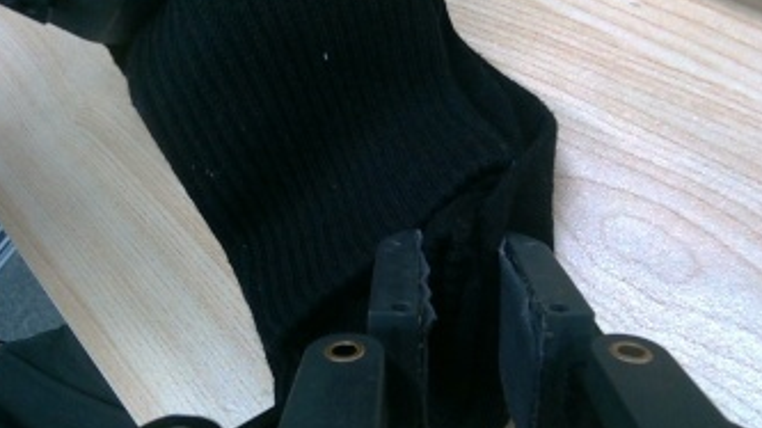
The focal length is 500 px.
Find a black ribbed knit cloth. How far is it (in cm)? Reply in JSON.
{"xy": [344, 131], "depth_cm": 10.4}
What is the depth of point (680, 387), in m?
0.06
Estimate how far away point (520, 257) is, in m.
0.09
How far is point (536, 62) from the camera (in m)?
0.15
